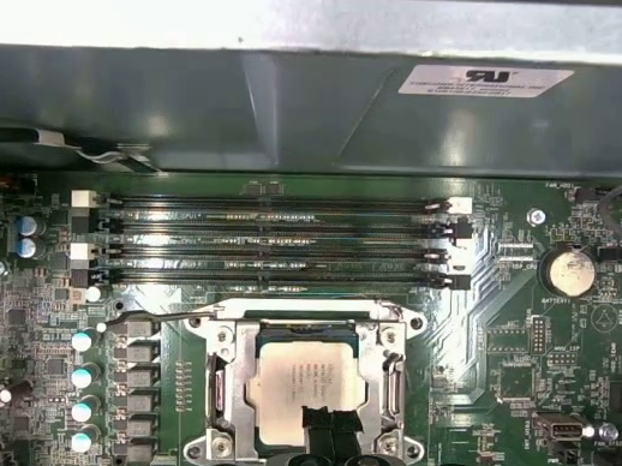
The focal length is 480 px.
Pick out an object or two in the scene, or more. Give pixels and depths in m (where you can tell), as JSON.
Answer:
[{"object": "socket", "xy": [219, 382], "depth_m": 0.196}, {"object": "cpu", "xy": [305, 375], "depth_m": 0.196}, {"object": "thin wire lever", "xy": [160, 314]}]

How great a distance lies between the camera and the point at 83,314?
199 millimetres

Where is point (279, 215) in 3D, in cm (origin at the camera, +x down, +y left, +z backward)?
(-0.7, 1.4, -20.4)

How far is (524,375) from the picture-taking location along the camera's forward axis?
0.687ft

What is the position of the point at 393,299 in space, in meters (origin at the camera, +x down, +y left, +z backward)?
(0.029, -0.036, -0.206)

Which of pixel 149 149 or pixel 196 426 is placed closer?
pixel 149 149

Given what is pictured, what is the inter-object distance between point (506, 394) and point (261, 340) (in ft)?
0.365

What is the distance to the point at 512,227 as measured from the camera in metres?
0.210

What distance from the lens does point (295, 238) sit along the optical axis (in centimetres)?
20.4

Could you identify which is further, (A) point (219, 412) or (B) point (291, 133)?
(A) point (219, 412)

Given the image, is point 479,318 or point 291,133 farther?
point 479,318

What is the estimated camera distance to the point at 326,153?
0.170m

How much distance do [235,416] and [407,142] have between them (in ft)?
0.423

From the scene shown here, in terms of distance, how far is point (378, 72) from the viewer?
93mm

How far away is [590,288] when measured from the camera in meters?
0.210

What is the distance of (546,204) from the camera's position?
0.694 feet

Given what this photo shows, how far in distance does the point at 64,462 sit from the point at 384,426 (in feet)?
0.455

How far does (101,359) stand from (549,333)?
0.196m
